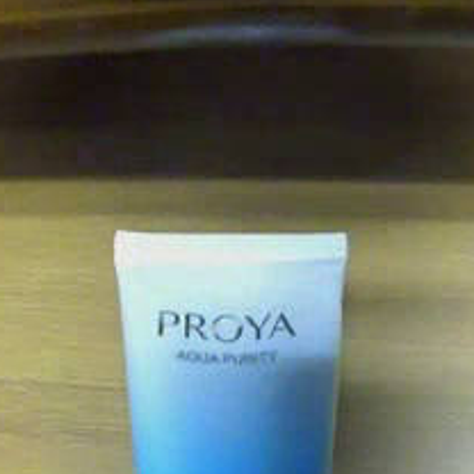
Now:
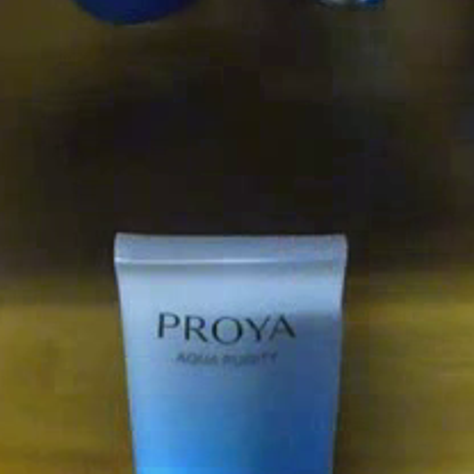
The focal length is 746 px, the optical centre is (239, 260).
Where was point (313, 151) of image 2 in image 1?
out of view
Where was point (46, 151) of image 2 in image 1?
out of view
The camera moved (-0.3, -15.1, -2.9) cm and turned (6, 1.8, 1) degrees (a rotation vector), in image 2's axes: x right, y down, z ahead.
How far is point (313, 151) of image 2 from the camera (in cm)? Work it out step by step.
Match in image 1: out of view, so can't triangulate
Depth ≈ 24.3 cm
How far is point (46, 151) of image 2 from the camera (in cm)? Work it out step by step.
Match in image 1: out of view, so can't triangulate
Depth ≈ 25.5 cm
